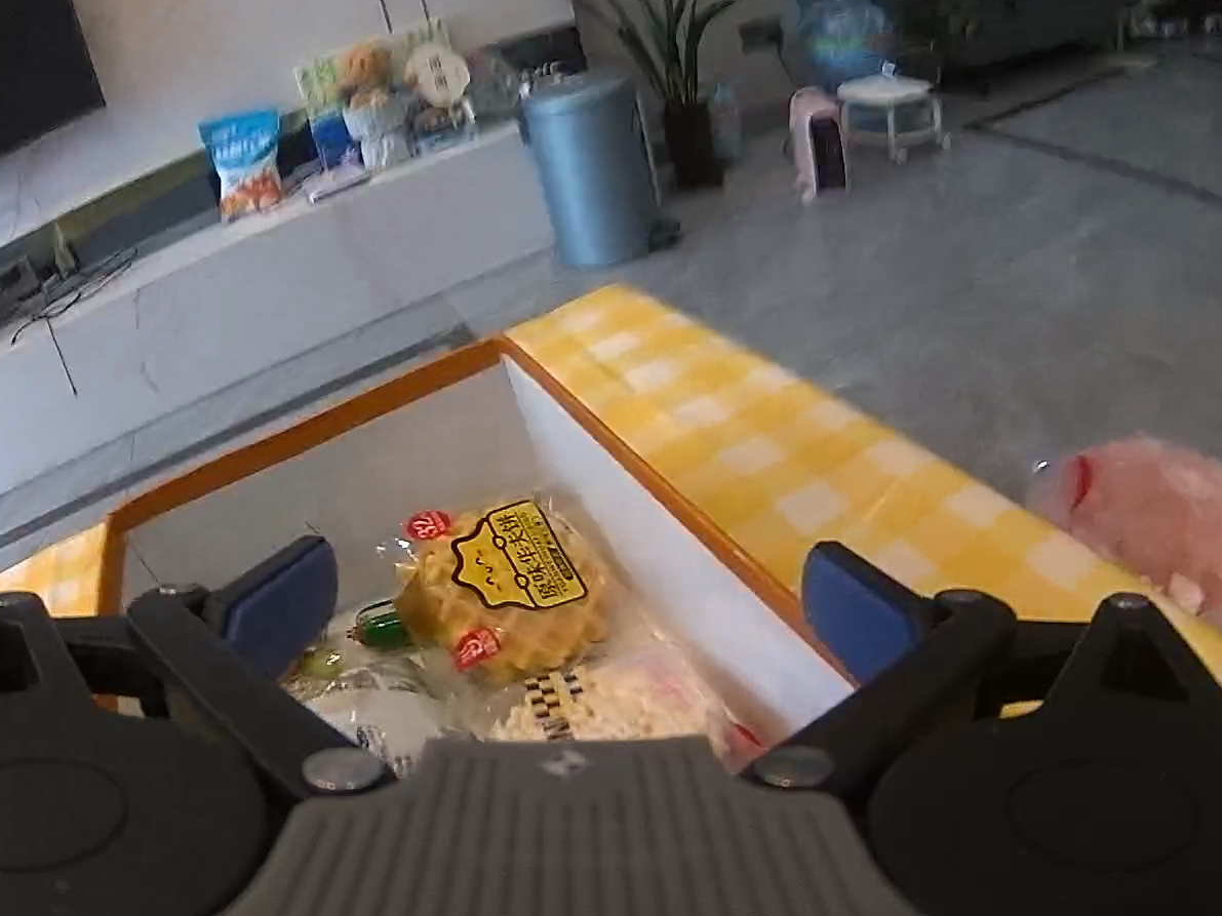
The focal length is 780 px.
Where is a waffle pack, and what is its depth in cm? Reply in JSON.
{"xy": [507, 597], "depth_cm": 30.6}
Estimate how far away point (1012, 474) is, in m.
0.864
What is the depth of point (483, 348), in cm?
36.6
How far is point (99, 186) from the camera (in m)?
1.554
